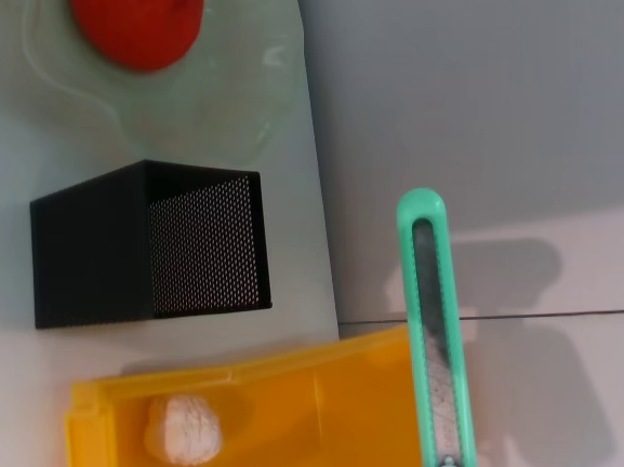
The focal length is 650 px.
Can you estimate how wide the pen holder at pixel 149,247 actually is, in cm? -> 6.9 cm
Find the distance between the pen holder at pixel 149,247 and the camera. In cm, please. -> 28.6 cm
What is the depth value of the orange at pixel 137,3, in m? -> 0.373 m
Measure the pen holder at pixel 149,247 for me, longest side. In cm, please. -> 12.7 cm
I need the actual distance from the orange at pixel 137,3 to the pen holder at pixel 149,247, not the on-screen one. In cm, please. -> 16.1 cm
